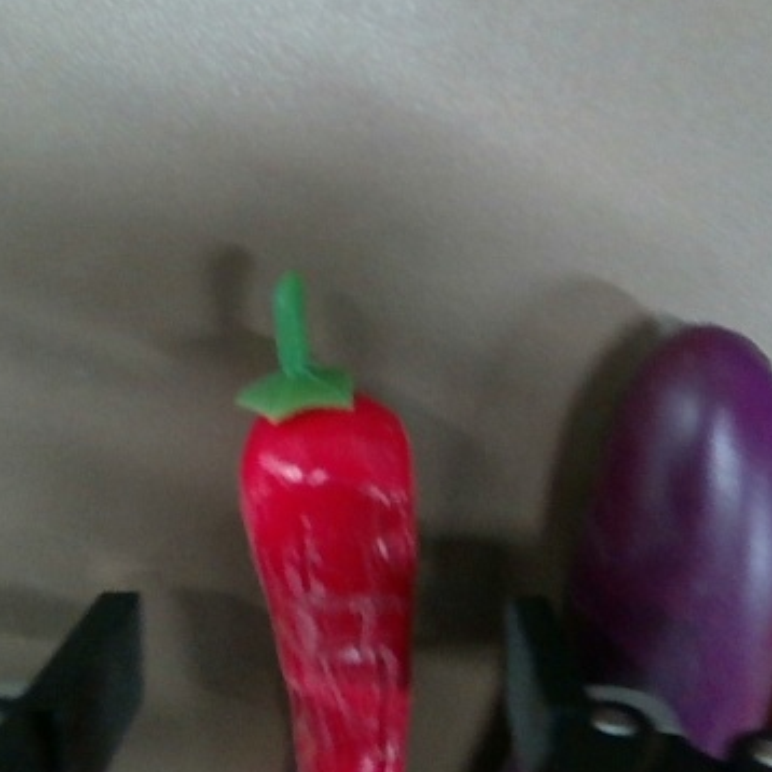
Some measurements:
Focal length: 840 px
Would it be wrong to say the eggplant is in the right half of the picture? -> no
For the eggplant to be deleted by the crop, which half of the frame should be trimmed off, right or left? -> right
